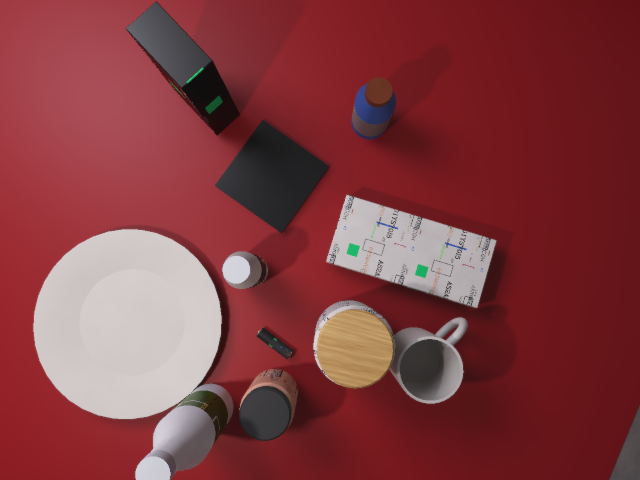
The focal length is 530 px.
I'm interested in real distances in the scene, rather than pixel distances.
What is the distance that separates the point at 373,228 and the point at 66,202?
407 mm

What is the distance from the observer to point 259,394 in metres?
0.57

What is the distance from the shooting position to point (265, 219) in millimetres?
691

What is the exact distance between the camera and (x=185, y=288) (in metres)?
0.68

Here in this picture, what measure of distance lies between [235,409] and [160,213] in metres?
0.27

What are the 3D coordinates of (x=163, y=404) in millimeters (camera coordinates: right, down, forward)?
(-197, 207, 663)

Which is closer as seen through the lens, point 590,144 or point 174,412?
point 174,412

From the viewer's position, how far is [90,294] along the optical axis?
2.258 feet

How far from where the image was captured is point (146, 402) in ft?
2.19

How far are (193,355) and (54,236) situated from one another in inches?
9.61

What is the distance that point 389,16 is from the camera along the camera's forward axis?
716 mm

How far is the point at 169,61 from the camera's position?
0.53 meters

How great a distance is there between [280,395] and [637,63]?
636 millimetres

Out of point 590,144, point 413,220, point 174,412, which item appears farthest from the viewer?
point 590,144

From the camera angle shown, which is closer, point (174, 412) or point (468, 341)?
point (174, 412)

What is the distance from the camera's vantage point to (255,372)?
2.246 ft

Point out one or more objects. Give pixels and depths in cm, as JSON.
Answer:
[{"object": "bottle", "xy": [373, 108], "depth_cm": 60.4}, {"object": "jar", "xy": [269, 405], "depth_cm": 57.0}, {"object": "box", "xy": [411, 251], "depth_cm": 65.6}]

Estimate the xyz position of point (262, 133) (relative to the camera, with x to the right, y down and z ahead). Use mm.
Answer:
(-76, -141, 699)
